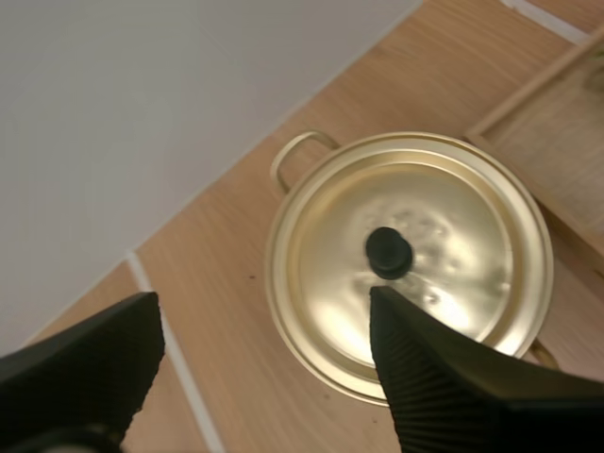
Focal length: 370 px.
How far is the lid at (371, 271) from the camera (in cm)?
22.6
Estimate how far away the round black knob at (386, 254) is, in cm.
21.4
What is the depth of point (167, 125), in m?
0.31
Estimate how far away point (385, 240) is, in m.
0.21
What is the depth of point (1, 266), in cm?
32.4
